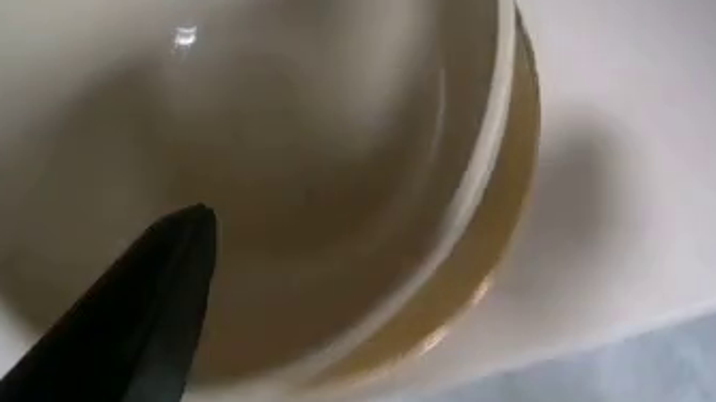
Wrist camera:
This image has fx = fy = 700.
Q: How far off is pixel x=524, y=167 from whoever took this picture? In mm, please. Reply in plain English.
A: The distance between the lens and pixel x=524, y=167 is 187mm.
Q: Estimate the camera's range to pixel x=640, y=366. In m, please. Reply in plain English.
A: Pixel x=640, y=366 lies at roughly 0.544m from the camera.
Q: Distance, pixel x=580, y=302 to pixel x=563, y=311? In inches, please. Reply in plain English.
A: Pixel x=580, y=302 and pixel x=563, y=311 are 0.2in apart.
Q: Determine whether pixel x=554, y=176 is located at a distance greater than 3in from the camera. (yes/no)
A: Yes
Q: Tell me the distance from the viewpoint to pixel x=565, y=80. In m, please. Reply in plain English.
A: Pixel x=565, y=80 sits 0.184m from the camera.
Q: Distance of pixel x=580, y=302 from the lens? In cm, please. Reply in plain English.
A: The estimated depth of pixel x=580, y=302 from the camera is 17.9cm.
